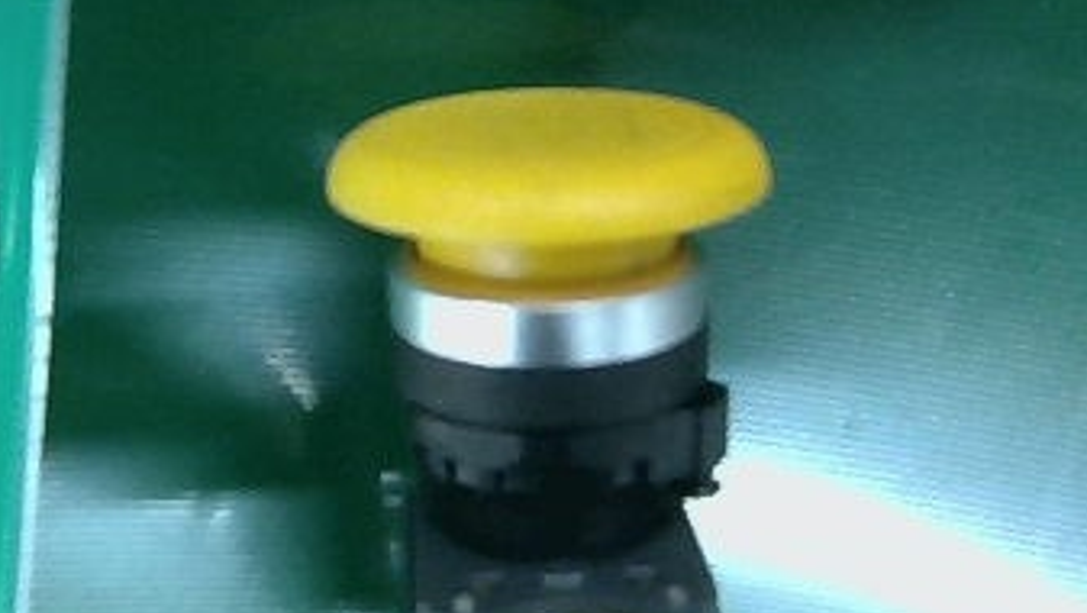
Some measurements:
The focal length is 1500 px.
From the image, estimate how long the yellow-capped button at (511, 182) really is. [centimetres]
~3.8 centimetres.

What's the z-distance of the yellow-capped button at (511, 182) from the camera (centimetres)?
~12.1 centimetres.

